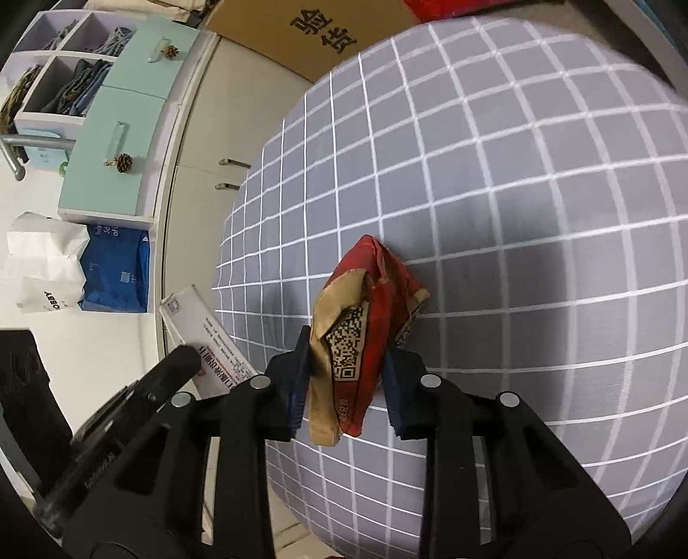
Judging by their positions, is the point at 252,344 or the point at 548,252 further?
the point at 252,344

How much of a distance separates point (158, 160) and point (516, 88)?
0.782 m

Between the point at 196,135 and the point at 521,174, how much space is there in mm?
697

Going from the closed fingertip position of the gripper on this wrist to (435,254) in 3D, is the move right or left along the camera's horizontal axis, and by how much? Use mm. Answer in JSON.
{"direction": "right", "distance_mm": 52}

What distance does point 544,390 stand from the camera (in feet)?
0.328

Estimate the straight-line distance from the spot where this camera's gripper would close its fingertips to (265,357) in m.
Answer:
0.172

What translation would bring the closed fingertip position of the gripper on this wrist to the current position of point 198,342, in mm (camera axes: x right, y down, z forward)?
(-87, 8, 3)

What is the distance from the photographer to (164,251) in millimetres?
484

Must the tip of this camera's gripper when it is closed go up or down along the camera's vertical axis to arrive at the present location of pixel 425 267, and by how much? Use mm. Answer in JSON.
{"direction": "up", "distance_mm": 35}

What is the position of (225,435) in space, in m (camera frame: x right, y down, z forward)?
(-0.030, 0.043, 0.052)

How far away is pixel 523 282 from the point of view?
11.6cm

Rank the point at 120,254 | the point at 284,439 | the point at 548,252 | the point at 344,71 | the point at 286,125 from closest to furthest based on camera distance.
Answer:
1. the point at 284,439
2. the point at 548,252
3. the point at 344,71
4. the point at 286,125
5. the point at 120,254

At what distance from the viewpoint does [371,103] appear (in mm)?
189

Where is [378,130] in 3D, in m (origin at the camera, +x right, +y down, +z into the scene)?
(0.025, -0.104, 0.184)

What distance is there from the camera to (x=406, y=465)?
0.487ft

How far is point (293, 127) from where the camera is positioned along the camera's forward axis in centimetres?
25.8

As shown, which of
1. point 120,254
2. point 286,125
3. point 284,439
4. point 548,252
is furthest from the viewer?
point 120,254

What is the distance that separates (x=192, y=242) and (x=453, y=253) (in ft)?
1.881

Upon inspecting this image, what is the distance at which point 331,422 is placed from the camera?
0.107 m

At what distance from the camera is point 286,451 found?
9.41 inches

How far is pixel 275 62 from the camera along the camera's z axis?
73.1 centimetres

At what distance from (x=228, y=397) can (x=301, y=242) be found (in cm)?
17.6

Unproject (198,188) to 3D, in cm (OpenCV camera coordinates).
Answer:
(-35.5, -18.4, 55.0)

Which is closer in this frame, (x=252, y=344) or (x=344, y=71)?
(x=344, y=71)

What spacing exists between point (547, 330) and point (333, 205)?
17.5 cm

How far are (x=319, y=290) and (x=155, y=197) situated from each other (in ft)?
2.061

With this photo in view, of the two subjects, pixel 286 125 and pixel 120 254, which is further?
pixel 120 254
